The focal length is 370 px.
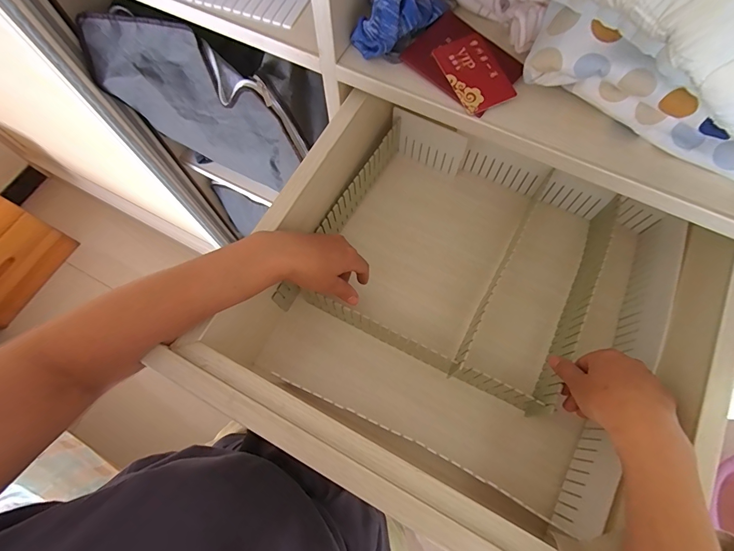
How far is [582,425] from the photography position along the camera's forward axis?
17.61 inches

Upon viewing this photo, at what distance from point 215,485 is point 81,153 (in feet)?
4.806

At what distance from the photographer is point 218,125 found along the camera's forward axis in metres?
0.640

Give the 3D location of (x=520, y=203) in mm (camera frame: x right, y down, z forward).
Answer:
(231, -109, 557)

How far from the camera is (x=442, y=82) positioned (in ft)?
1.232

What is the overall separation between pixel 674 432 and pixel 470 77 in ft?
1.145

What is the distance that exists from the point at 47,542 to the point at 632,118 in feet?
1.678

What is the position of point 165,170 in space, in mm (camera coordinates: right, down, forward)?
(-446, -232, 818)

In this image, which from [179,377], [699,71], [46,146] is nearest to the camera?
[699,71]

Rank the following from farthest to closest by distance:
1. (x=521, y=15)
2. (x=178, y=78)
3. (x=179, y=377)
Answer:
1. (x=178, y=78)
2. (x=521, y=15)
3. (x=179, y=377)

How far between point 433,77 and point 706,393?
377mm

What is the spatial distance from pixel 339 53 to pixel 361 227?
23.3cm

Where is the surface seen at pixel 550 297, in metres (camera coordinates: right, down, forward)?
(0.254, 0.030, 0.513)

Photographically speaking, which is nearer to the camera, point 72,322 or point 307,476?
point 72,322

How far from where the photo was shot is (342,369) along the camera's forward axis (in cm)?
54.6

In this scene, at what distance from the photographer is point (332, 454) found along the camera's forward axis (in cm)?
29.4

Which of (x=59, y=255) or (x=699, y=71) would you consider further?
(x=59, y=255)

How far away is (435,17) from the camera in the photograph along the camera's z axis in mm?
389

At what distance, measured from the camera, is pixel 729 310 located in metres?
0.334

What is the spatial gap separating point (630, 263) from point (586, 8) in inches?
13.96

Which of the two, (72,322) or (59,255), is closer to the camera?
(72,322)

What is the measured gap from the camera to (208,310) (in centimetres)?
32.4

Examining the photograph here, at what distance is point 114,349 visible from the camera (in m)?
0.288
